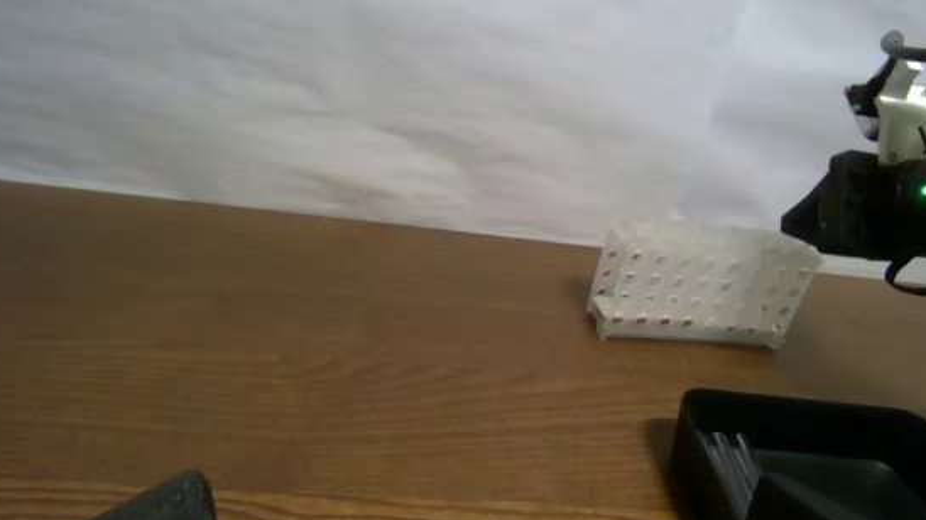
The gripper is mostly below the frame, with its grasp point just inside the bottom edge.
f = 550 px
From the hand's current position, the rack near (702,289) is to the right.
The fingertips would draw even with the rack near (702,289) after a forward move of thirty-seven centimetres.
